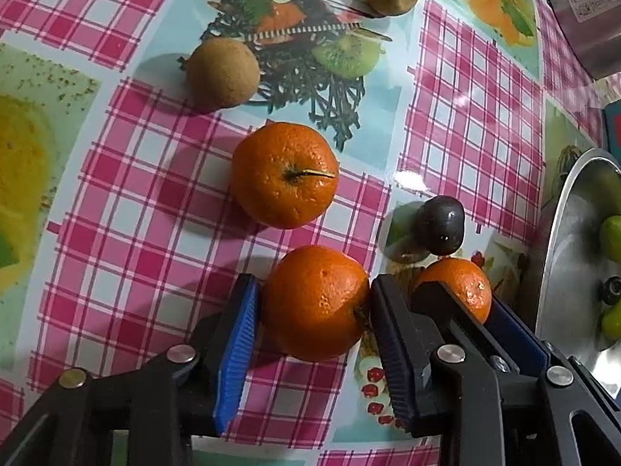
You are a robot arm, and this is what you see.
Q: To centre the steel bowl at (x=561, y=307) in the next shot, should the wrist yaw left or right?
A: right
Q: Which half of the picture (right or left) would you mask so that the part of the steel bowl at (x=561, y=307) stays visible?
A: left
